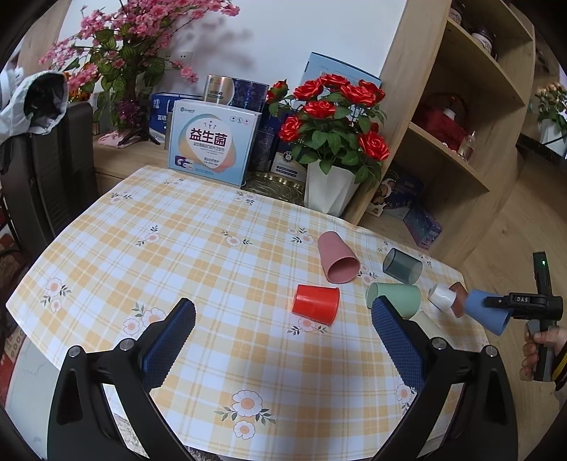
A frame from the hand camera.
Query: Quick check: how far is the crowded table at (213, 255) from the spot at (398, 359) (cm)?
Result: 36.8
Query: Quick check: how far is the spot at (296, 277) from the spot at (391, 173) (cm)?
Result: 57.7
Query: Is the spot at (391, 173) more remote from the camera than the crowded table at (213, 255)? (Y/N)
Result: Y
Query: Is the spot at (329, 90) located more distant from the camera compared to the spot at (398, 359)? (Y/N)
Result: Y
